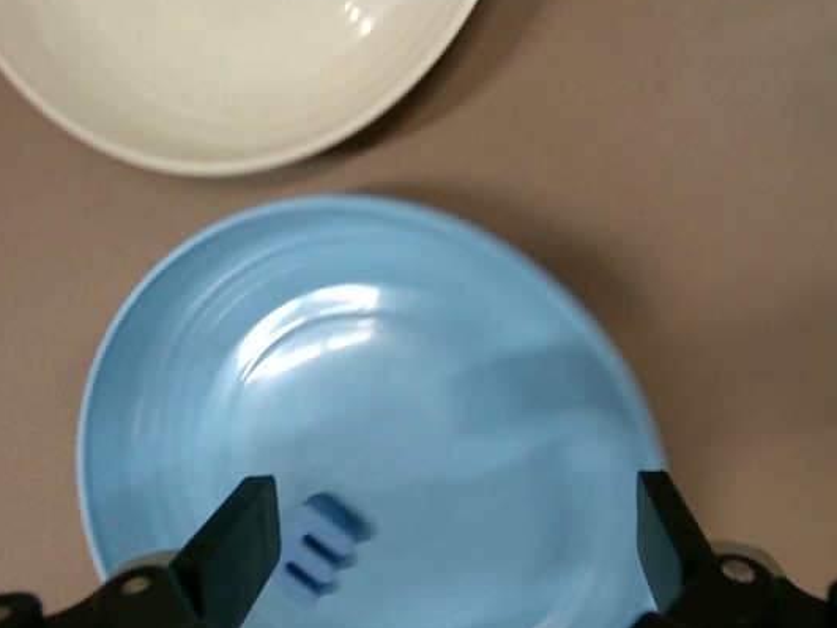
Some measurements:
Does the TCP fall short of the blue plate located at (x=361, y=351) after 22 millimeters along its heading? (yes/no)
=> yes
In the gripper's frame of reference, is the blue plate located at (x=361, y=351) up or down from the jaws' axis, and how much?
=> Move the gripper 22 millimeters up.
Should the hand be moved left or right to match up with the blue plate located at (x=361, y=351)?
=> For the blue plate located at (x=361, y=351), it's left.
